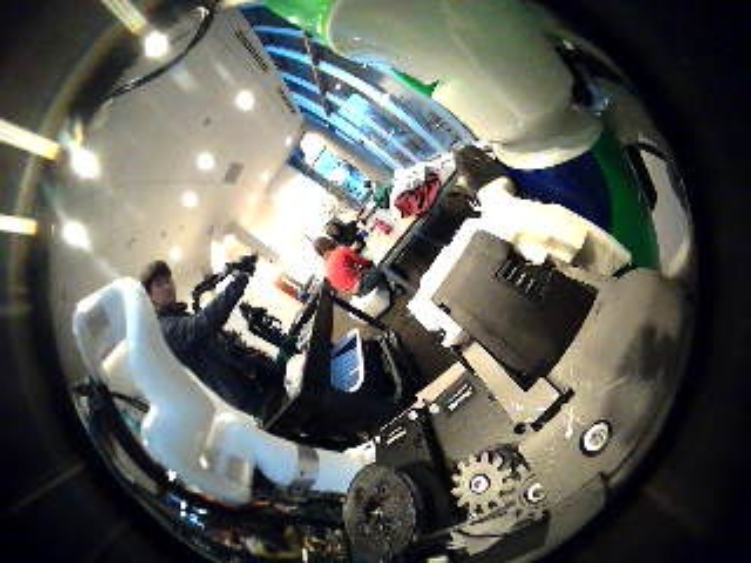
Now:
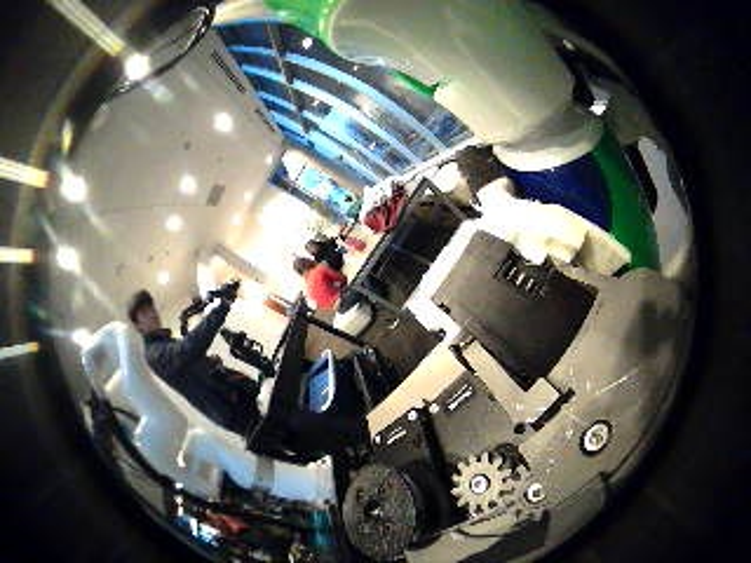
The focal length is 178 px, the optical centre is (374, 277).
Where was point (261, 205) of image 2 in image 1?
[278, 186]
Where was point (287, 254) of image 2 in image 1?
[302, 236]
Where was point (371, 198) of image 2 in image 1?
[404, 180]
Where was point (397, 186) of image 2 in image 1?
[429, 171]
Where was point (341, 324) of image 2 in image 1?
[360, 307]
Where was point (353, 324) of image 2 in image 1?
[371, 309]
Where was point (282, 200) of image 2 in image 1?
[300, 182]
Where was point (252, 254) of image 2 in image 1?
[266, 235]
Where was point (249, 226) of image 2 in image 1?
[265, 207]
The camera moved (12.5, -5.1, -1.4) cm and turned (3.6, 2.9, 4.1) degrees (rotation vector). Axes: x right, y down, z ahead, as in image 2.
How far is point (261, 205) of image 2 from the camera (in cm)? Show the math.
Match in image 1: (278, 186)
Lens distortion: too large to triangulate
Depth ≈ 496.3 cm
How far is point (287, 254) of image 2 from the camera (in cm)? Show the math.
Match in image 1: (302, 236)
Lens distortion: small
With the camera's turn undone = (302, 236) rotated by (-3.6, -2.9, -4.1) degrees = (290, 252)
Disparity in x = 290 - 287 = 3 px, too small to triangulate
Depth ≈ 556.4 cm
